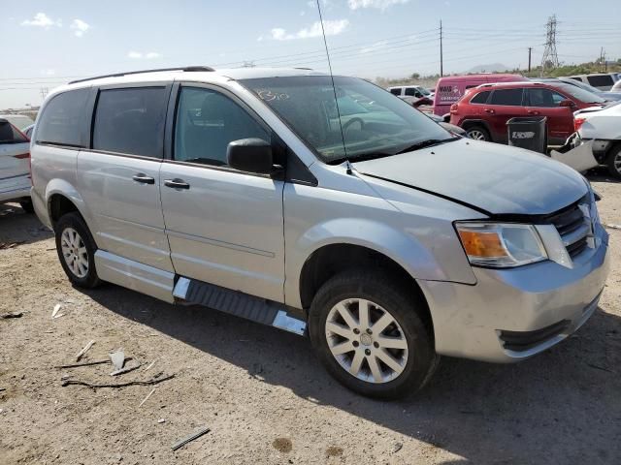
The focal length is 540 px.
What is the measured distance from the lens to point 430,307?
8.82ft

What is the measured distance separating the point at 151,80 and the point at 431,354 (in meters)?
2.81

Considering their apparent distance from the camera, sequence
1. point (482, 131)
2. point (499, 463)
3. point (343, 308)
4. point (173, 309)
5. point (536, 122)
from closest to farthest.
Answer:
1. point (499, 463)
2. point (343, 308)
3. point (173, 309)
4. point (536, 122)
5. point (482, 131)

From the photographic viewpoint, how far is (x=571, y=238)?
2.77m

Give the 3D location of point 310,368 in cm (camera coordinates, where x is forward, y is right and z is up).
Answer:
(350, 0, -88)

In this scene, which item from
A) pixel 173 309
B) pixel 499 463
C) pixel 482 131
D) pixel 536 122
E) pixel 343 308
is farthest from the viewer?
pixel 482 131

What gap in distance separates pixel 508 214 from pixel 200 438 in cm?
195

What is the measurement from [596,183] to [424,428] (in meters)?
7.25

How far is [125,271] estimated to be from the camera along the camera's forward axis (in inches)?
171

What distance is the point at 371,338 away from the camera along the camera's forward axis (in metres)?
2.96

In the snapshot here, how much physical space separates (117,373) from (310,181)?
6.11ft

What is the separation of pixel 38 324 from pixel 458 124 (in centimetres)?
1030

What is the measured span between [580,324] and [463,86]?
1468 cm

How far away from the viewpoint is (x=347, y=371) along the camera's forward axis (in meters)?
3.12

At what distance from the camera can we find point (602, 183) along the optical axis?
339 inches

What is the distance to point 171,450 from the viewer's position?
9.18 feet

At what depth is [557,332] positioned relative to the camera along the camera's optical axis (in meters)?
2.73

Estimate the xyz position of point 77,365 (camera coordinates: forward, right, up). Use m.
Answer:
(3.75, -1.61, -0.92)

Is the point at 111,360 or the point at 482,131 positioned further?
the point at 482,131

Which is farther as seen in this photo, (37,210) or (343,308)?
(37,210)

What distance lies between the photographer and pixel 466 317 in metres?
2.61

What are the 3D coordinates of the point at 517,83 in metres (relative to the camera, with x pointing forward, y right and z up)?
(12.13, 4.63, 3.33)

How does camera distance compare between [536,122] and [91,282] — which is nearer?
[91,282]
